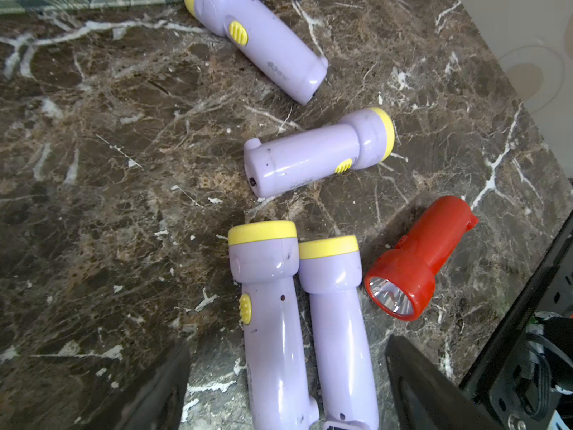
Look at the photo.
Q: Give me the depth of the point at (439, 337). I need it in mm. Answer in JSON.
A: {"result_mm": 221}
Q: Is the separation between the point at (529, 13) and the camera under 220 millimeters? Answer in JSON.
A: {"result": false}
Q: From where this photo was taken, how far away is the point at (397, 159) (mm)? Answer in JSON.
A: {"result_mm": 250}
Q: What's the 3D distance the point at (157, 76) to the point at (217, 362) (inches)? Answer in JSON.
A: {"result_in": 7.9}
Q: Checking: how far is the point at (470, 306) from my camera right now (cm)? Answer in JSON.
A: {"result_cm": 24.1}
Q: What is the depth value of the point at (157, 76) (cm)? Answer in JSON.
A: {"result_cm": 18.6}
